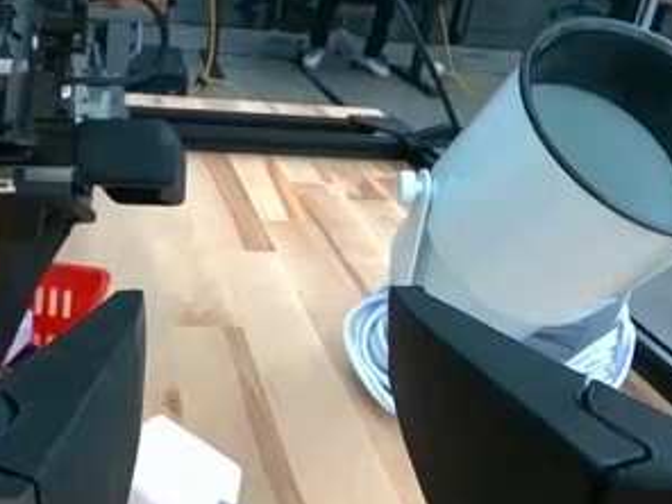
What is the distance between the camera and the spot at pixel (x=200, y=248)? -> approximately 52 centimetres
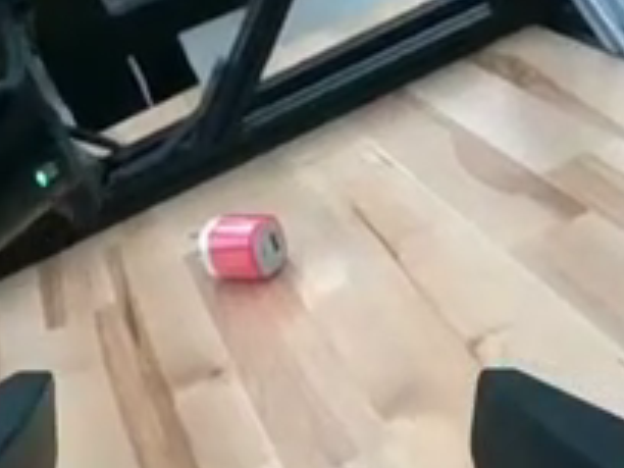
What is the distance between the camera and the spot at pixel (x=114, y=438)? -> approximately 43 centimetres
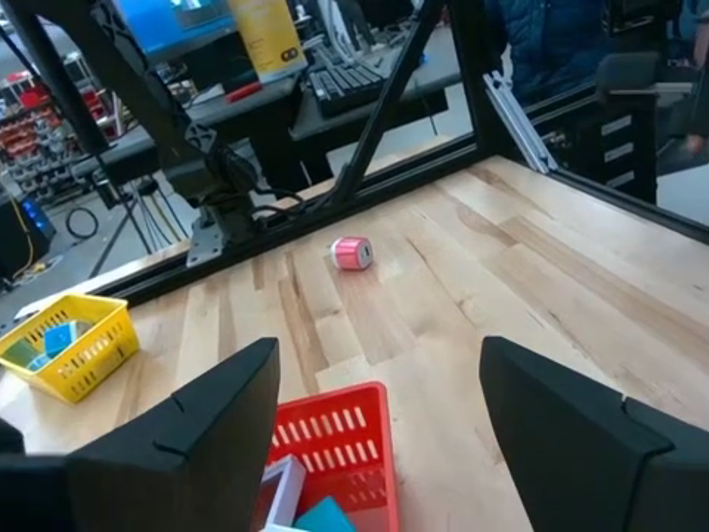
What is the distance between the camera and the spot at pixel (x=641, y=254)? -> approximately 39 centimetres
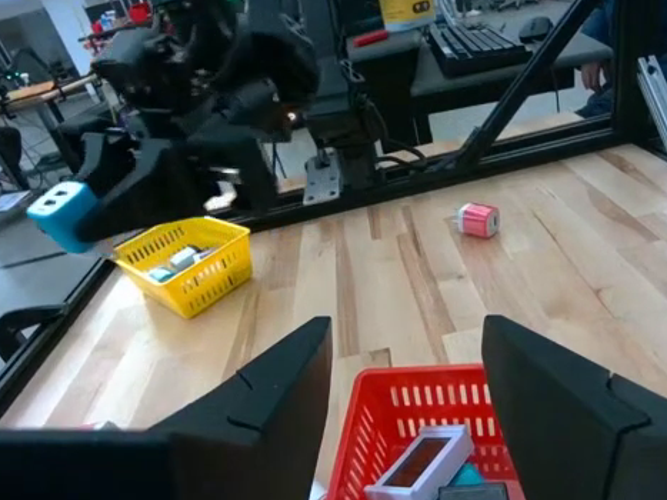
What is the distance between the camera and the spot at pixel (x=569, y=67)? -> approximately 76 centimetres
